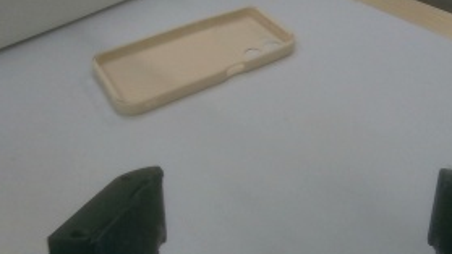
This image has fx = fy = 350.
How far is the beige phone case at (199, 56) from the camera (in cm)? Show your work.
True span ~ 17.2 cm
Edges: (104, 88), (284, 29)
Span in pixels = sqrt((284 - 104)**2 + (88 - 29)**2) = 189 px
Depth = focal length * true span / span in pixels = 350 * 17.2 / 189 = 31.9 cm
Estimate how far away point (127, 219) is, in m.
0.07
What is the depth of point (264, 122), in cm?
26.9
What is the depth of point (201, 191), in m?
0.23
